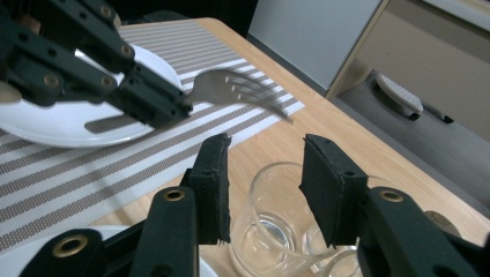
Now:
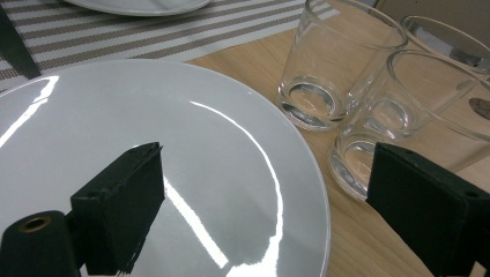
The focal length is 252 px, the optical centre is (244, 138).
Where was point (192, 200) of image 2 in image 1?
out of view
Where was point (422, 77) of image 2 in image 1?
hidden
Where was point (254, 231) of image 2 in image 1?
out of view
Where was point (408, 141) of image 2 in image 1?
out of view
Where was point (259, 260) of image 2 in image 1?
out of view
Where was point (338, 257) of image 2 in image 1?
out of view
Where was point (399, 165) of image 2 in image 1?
on the gripper
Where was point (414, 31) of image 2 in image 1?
hidden
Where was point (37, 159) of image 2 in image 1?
out of view
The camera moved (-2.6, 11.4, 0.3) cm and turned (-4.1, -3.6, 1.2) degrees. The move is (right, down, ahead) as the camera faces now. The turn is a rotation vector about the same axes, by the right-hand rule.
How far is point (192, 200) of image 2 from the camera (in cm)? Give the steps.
In image 1: out of view, so can't triangulate
Depth by eye ≈ 15.3 cm
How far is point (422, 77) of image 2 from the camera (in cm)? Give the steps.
In image 1: hidden, so can't triangulate
Depth by eye ≈ 16.9 cm
